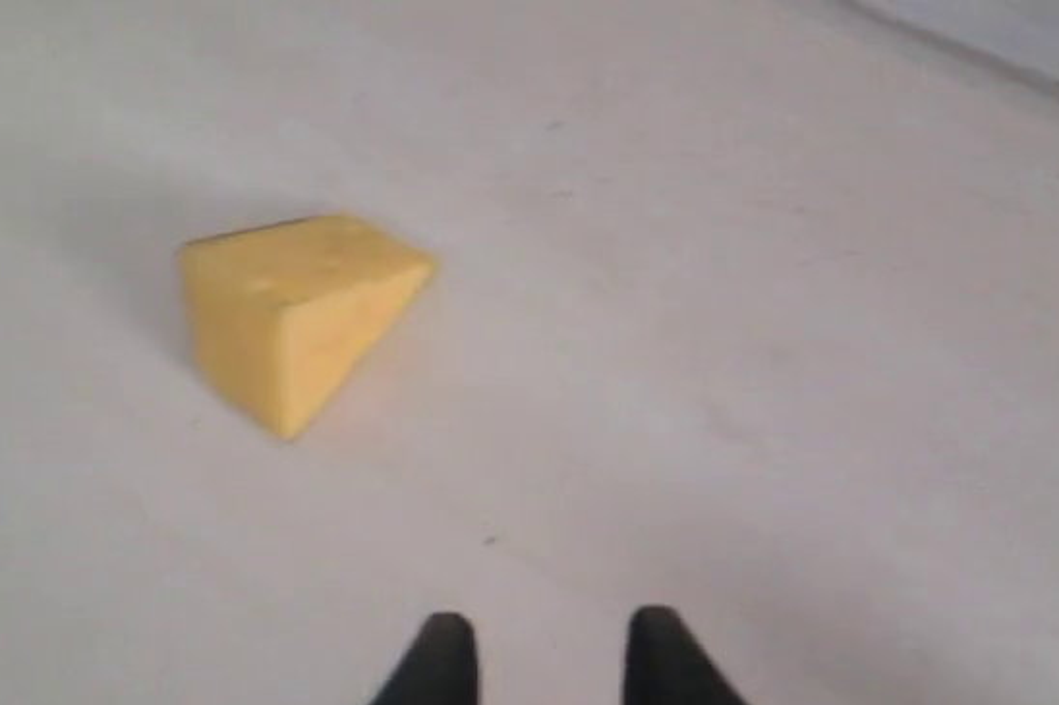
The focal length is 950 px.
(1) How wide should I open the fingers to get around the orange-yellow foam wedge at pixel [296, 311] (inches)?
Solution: Something like 1.9 in.
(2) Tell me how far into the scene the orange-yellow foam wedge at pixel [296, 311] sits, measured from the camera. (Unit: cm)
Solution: About 23.5 cm from the camera.
